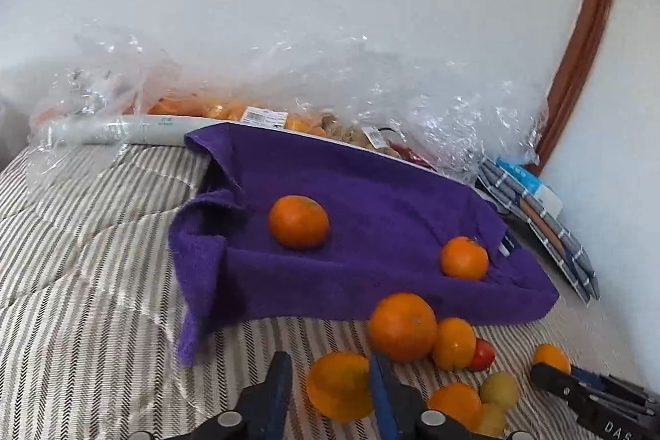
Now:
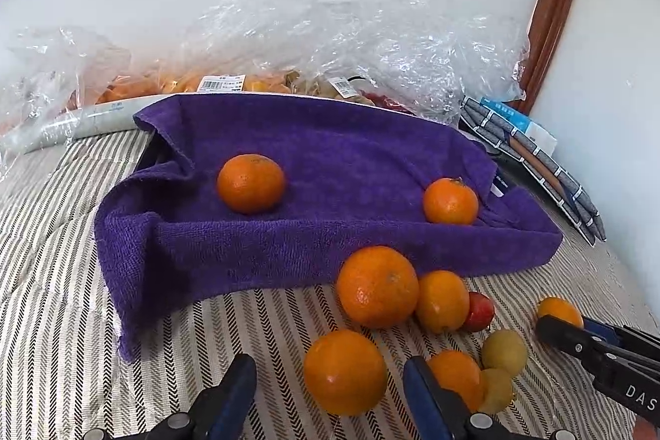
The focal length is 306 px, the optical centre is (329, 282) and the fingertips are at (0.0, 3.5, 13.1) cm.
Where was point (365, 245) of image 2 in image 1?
[395, 290]
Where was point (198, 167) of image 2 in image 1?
[248, 199]
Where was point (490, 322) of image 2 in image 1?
[490, 365]
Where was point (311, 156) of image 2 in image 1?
[347, 202]
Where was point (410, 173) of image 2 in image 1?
[430, 228]
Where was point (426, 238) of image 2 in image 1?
[442, 289]
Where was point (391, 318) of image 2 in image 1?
[412, 354]
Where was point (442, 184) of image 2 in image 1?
[459, 242]
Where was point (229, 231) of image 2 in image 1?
[284, 264]
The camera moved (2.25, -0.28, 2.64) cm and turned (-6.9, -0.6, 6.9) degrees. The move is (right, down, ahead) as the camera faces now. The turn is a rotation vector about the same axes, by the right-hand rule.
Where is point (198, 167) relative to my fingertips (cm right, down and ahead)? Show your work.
Match in image 1: (248, 199)
Lens distortion: too large to triangulate
Depth ≈ 20.1 cm
Right of the camera ≈ -9.8 cm
Down from the camera ≈ -8.6 cm
From the fingertips = (right, down, depth) - fingertips = (-9.8, -8.6, 20.1) - (0.0, 3.5, 13.1) = (-9.8, -12.1, 7.0) cm
Between the fingers? no
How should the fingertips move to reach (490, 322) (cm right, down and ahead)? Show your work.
Match in image 1: (490, 365)
Lens distortion: too large to triangulate
Depth ≈ 15.7 cm
Right of the camera ≈ 9.2 cm
Down from the camera ≈ 2.3 cm
From the fingertips = (right, down, depth) - fingertips = (9.2, 2.3, 15.7) - (0.0, 3.5, 13.1) = (9.2, -1.2, 2.6) cm
Between the fingers? no
